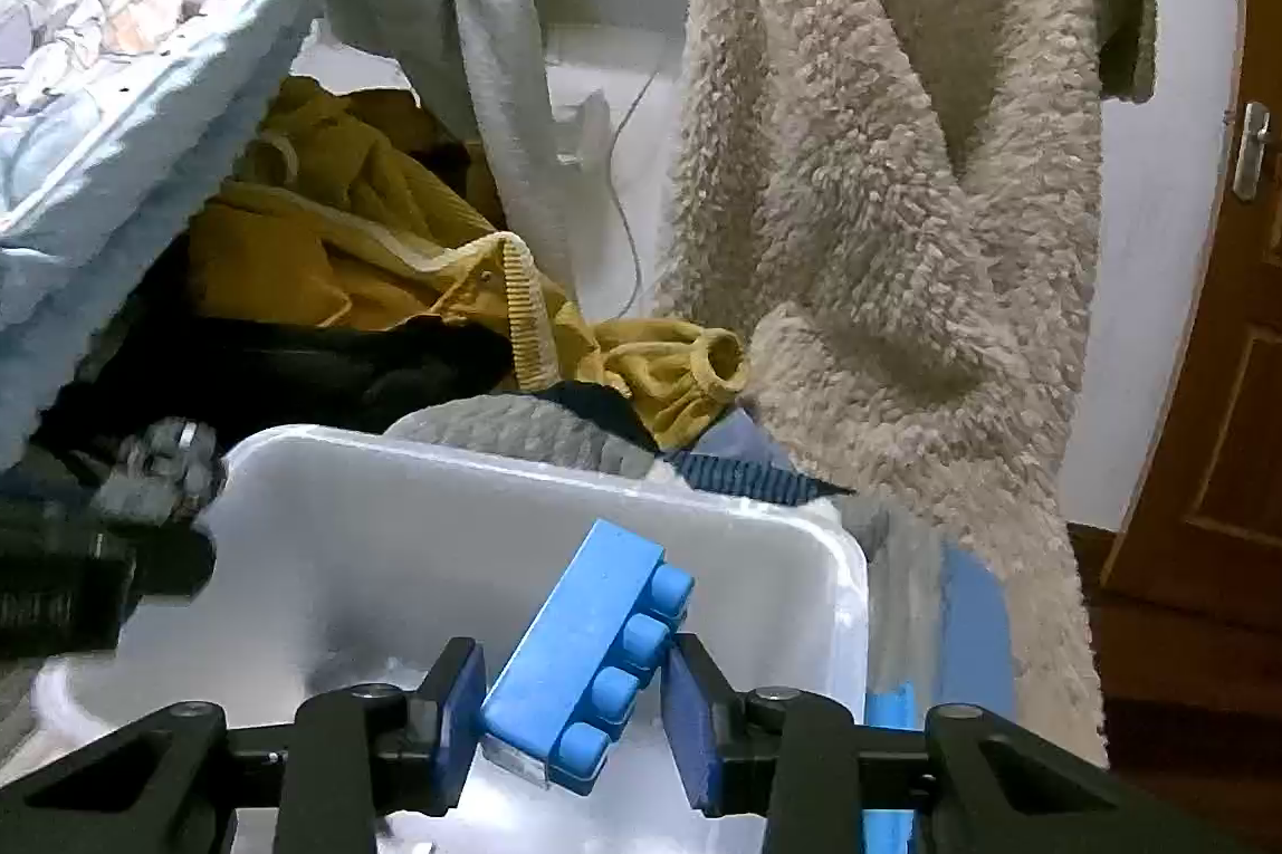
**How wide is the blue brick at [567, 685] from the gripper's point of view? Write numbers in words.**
two centimetres

